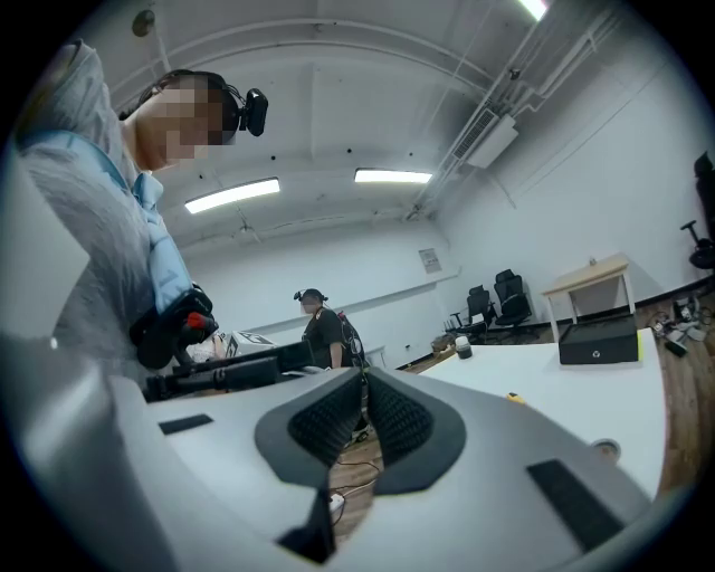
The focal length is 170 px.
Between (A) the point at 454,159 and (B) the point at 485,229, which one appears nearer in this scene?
(A) the point at 454,159

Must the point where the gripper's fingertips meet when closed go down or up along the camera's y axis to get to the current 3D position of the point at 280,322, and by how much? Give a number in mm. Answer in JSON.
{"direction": "down", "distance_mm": 619}

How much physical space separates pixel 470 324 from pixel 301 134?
3.92 meters

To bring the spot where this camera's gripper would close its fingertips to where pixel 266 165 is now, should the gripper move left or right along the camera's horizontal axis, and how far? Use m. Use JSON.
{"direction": "left", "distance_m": 1.296}

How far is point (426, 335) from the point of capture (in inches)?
123.17

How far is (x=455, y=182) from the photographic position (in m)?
2.81

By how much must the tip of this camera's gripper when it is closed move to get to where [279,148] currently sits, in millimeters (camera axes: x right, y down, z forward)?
(-1049, -1762, 1547)

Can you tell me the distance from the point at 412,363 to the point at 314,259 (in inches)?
105.76

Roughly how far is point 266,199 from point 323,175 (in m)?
0.99

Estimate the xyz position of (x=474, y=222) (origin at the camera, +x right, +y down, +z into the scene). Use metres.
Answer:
(2.170, -1.166, 2.818)

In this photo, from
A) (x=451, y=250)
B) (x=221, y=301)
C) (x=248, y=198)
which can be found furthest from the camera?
(x=451, y=250)

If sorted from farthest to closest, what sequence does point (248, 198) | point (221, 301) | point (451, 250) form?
point (451, 250), point (221, 301), point (248, 198)

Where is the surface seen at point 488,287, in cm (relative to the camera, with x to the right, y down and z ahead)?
(246.4, 10.1, 283.2)

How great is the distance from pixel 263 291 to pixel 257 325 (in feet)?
1.97

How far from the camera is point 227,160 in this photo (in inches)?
58.17

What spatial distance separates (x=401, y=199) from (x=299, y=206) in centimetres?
198.1

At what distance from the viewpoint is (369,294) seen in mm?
3038

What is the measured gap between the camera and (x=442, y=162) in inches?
79.54

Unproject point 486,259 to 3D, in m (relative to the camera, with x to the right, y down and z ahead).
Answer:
(2.358, -0.436, 2.762)

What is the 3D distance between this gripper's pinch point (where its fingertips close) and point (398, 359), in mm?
3185

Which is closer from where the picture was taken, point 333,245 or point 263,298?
point 263,298

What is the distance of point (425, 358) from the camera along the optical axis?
301.1 cm

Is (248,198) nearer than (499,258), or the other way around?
(248,198)

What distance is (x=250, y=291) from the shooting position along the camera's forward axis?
8.532ft

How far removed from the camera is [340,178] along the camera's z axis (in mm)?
2206

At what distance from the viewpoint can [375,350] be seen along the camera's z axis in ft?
6.35

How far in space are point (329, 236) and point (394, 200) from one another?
1496 millimetres
